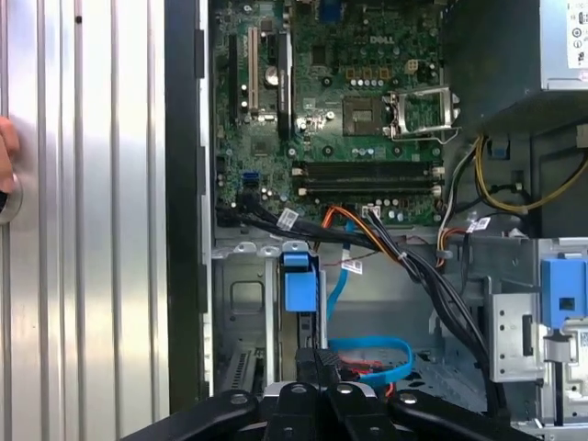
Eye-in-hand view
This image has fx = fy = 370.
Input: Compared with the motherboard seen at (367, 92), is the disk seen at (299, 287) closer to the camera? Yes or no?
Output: yes
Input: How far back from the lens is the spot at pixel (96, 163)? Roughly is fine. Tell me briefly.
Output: About 40 cm from the camera.
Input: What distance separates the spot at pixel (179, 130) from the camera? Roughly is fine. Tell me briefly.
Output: Looks like 23 cm.
